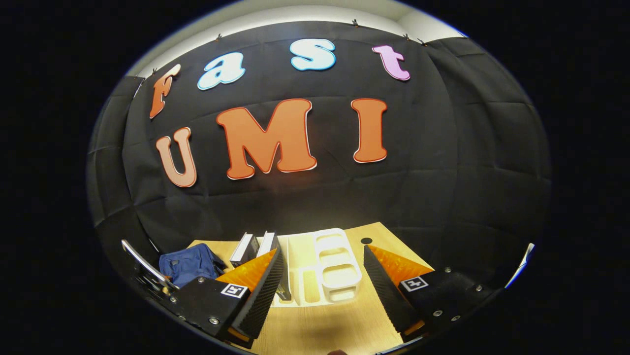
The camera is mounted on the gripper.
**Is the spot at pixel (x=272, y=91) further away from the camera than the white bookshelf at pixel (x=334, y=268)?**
yes

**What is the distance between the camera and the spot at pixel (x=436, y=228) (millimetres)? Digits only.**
735

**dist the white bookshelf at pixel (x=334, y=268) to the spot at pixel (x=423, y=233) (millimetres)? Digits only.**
756

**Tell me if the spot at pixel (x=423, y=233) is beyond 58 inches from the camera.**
no

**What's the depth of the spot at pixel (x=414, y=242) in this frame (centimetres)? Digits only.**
79.0

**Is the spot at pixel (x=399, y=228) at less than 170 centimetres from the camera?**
yes

